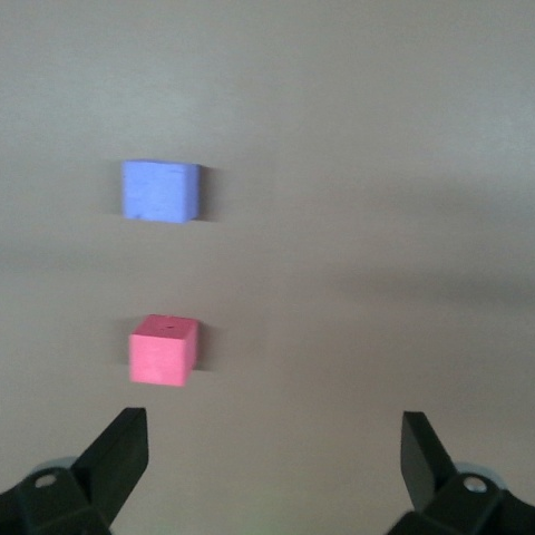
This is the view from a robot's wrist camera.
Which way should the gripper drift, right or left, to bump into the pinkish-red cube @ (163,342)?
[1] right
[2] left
2
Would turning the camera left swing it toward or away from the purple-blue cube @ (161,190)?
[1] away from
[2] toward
2
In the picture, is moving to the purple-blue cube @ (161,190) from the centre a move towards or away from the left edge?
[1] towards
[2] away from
1
